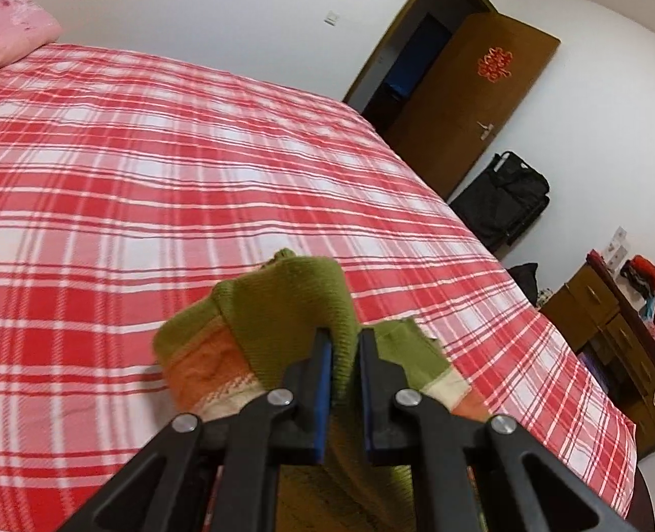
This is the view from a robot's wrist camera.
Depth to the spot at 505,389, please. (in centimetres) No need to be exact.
39 centimetres.
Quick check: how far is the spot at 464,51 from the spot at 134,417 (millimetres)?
Around 3067 millimetres.
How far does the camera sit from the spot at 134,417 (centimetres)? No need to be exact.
The camera is 17 centimetres from the spot at 134,417.
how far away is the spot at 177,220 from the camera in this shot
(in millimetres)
It's about 335 millimetres away.
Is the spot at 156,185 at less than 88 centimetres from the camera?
Yes.
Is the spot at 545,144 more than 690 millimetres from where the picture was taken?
Yes.
